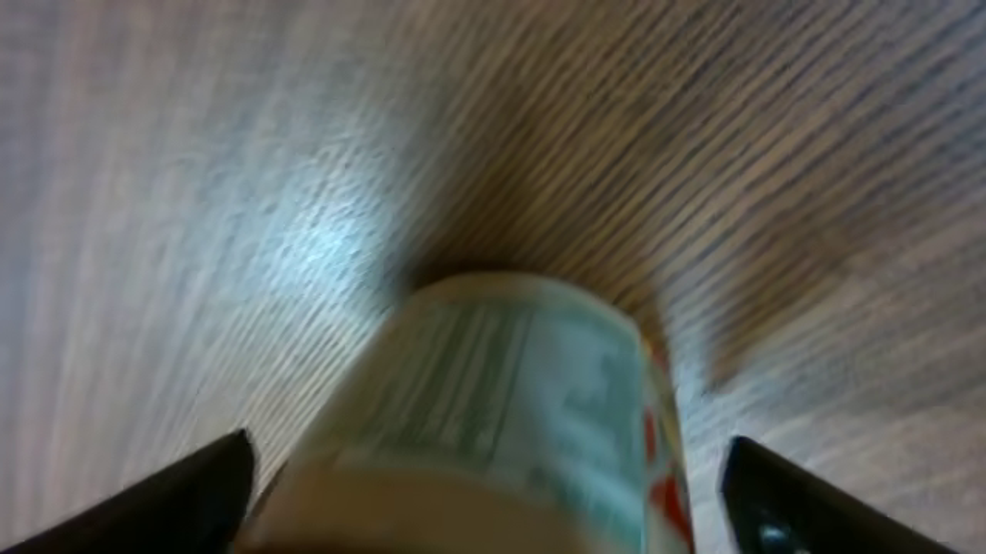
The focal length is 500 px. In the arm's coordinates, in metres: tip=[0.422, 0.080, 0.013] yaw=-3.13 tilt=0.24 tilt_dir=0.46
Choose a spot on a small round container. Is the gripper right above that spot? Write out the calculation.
Small round container: pixel (509, 402)
Where the gripper would land: (511, 373)
Offset right in the picture ≈ 0.005 m
Offset up in the picture ≈ 0.026 m (measured parallel to the ground, though from here the point appears below the landing spot)
Picture right, in the arm's axes = (cos(yaw), sin(yaw)) = (cos(-3.13), sin(-3.13)) = (-1.000, -0.012)
Picture up, in the arm's axes = (-sin(yaw), cos(yaw)) = (0.012, -1.000)
Move = offset right × picture right + offset up × picture up = 0.005 × (-1.000, -0.012) + 0.026 × (0.012, -1.000) = (-0.005, -0.026) m
Goal = tip + move = (0.422, 0.080) + (-0.005, -0.026) = (0.417, 0.054) m
Distance to move = √((-0.005)² + (-0.026)²) = 0.026 m
Lined up (within 0.02 m)? 0.026 ≥ 0.02, so no
